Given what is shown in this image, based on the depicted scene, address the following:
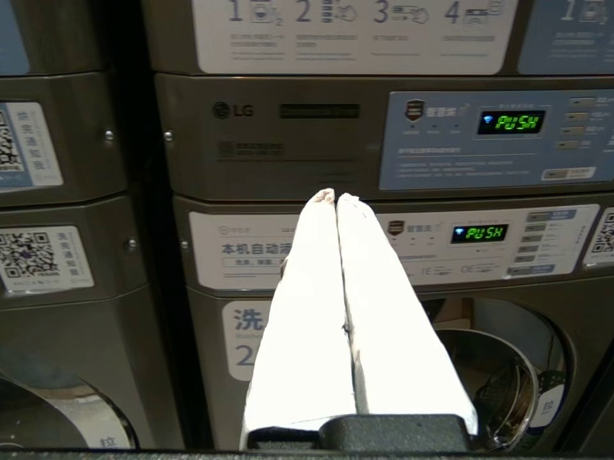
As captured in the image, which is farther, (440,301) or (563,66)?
(440,301)

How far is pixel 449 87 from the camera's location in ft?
1.341

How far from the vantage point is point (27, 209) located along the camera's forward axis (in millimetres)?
441

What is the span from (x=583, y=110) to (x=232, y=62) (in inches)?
14.18

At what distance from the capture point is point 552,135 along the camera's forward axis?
449 mm

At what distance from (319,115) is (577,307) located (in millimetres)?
477

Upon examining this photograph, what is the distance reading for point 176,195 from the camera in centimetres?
47.1

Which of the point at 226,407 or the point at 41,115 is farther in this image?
the point at 226,407

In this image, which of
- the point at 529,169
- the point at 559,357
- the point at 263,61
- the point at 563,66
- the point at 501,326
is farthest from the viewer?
the point at 559,357

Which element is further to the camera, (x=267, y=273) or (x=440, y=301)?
(x=440, y=301)

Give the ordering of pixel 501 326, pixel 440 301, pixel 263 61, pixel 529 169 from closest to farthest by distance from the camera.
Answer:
pixel 263 61, pixel 529 169, pixel 440 301, pixel 501 326

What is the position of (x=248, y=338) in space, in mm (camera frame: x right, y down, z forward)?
(-79, 145, 558)

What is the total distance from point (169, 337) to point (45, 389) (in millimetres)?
184

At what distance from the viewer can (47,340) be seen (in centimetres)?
53.3

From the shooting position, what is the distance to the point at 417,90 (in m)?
0.407

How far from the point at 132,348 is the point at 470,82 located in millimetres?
532

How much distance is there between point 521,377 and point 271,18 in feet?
2.148

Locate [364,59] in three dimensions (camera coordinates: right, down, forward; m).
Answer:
(0.052, -0.157, 0.388)

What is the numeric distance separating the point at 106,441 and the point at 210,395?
18.7 centimetres

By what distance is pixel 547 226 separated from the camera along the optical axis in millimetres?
514

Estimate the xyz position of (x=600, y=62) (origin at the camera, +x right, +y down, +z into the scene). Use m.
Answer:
(0.287, -0.165, 0.418)

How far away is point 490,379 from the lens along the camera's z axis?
0.681m

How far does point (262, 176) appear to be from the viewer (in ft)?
1.444
